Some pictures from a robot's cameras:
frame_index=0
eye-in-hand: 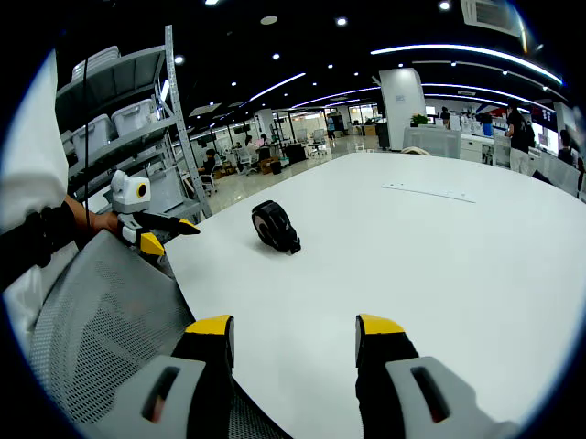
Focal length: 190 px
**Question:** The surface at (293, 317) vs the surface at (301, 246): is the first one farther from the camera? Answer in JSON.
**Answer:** {"answer": false}

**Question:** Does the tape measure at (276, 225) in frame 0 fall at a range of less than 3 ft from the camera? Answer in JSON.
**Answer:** {"answer": true}

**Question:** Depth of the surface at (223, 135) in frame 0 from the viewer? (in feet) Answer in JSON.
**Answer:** {"answer_ft": 16.6}

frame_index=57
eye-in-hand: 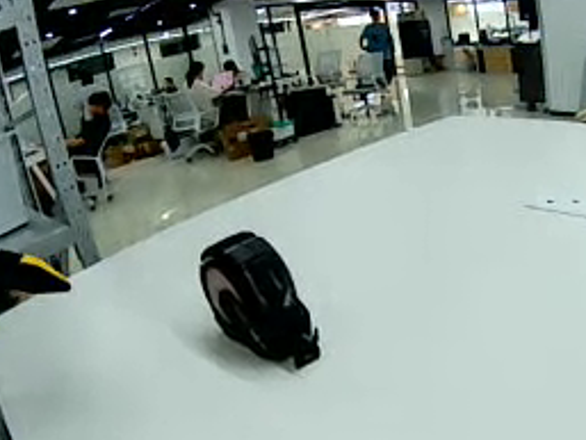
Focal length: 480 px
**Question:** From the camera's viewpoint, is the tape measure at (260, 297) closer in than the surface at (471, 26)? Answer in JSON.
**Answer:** {"answer": true}

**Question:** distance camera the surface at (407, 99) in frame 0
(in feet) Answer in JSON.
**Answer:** {"answer_ft": 11.8}

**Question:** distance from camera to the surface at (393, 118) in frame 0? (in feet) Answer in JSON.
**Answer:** {"answer_ft": 13.3}

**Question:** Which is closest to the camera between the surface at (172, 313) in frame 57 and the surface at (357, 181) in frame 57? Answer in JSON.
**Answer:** {"answer": "surface at (172, 313) in frame 57"}

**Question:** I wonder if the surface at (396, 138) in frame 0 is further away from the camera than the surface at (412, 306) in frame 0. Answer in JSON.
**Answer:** {"answer": true}

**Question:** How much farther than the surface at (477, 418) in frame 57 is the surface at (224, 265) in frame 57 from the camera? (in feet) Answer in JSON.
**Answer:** {"answer_ft": 0.3}

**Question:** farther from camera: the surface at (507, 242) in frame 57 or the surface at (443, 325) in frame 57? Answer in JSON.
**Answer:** {"answer": "surface at (507, 242) in frame 57"}

